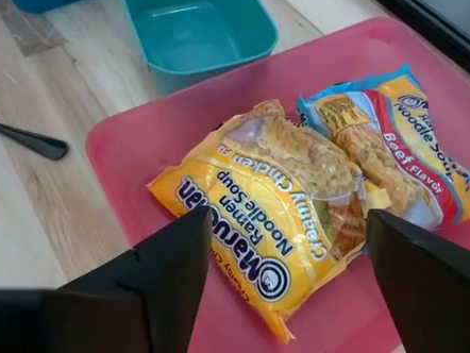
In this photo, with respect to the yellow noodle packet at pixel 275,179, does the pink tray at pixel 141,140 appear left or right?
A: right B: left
B
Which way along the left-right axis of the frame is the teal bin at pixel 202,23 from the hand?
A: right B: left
B
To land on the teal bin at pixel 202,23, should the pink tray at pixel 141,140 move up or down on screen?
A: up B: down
A
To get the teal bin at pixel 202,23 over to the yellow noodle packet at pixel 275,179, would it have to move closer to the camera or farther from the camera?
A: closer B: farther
A
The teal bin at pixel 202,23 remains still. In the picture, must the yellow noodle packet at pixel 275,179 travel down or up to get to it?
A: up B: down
A
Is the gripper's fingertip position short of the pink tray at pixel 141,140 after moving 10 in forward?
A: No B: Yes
A
